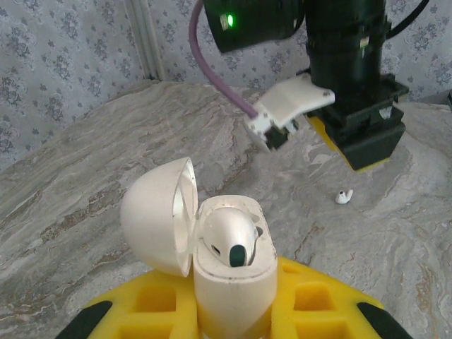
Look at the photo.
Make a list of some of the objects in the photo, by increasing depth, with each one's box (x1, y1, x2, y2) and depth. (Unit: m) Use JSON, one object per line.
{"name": "white earbud", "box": [202, 207, 259, 267], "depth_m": 0.061}
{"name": "white earbud", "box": [335, 189, 353, 204], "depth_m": 0.346}

